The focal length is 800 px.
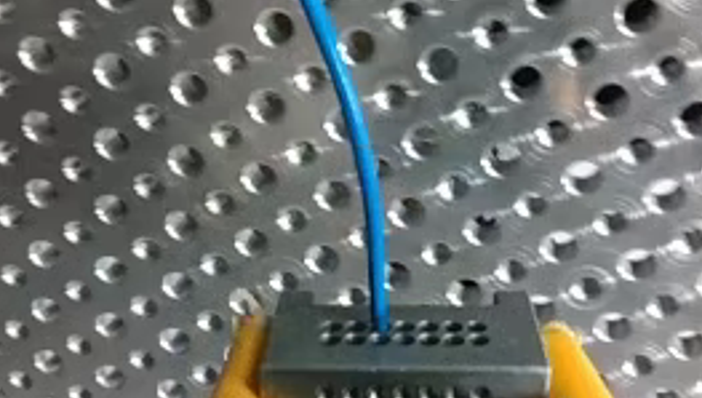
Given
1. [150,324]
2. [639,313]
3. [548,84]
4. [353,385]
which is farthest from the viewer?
[150,324]

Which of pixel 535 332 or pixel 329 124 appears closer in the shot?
pixel 535 332

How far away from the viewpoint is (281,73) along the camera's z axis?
0.198 meters

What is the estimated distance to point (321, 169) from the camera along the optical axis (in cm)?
20.7

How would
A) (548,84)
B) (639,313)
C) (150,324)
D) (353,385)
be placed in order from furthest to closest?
(150,324) > (639,313) > (548,84) > (353,385)

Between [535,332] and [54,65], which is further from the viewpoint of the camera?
[54,65]

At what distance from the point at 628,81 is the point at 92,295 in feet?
0.530

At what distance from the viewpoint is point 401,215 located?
0.687ft

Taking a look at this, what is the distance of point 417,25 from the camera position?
7.34 inches

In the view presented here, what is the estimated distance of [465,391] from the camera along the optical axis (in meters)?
0.112

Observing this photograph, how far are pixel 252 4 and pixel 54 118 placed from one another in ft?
0.213

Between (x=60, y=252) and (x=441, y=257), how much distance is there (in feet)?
0.362

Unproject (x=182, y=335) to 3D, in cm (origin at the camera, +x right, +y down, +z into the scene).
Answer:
(-5.1, 4.1, 24.4)

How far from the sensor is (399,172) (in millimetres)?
203

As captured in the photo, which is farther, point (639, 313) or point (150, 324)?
point (150, 324)

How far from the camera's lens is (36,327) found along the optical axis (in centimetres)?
25.1

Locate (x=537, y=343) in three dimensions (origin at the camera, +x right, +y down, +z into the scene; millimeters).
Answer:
(27, 21, 114)

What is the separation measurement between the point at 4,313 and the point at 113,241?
49 millimetres

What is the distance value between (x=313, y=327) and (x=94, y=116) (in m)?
0.118

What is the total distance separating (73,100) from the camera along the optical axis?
0.700ft

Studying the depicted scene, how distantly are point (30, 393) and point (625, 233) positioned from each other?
193 mm

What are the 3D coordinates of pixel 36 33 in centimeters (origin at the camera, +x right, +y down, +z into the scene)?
(-7.8, -4.1, 20.8)

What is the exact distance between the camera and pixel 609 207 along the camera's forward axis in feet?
0.642
